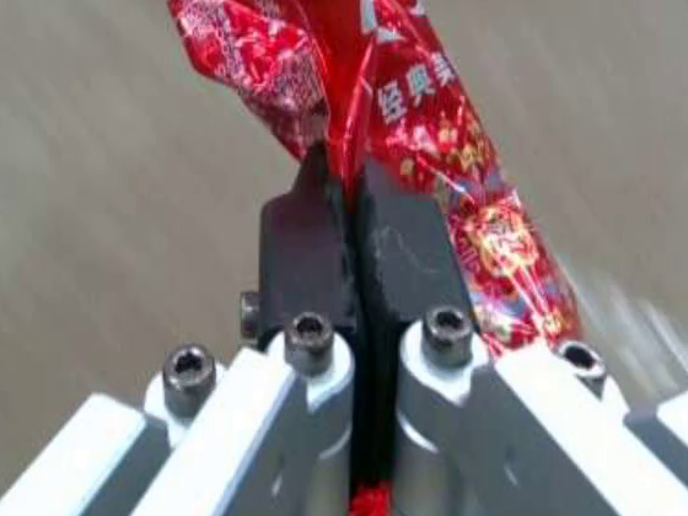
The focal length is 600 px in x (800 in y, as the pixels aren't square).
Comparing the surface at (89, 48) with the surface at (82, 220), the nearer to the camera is the surface at (82, 220).
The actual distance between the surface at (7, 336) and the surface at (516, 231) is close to 13 in.
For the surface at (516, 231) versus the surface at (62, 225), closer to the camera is the surface at (516, 231).
